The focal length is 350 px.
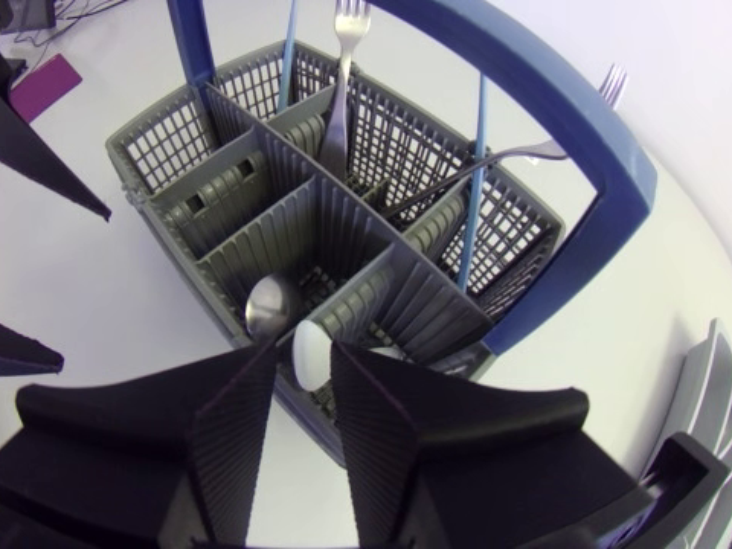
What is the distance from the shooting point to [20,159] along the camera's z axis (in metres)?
0.057

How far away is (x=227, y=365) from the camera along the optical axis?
2.65 inches

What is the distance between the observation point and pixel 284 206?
0.512 feet

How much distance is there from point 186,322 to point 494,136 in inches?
14.06

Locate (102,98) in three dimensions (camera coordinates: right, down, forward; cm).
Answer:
(-35.1, -24.3, 32.7)

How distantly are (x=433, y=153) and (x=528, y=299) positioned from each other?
0.402ft

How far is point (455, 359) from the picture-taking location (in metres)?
0.147

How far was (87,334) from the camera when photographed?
0.700 feet

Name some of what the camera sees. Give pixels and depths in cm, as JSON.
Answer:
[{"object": "spoon", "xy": [310, 354], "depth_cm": 12.2}]

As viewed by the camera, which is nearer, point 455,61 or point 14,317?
point 14,317

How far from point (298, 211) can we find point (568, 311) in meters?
0.248

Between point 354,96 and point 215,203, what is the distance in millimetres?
110

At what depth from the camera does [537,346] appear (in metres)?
0.256

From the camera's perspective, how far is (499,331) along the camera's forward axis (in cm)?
11.5

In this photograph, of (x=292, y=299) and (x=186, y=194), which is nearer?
(x=292, y=299)

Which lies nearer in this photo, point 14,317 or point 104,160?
point 14,317

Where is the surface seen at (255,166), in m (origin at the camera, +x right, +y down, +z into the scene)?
(-0.063, -0.062, 0.186)

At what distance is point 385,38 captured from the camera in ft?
1.363
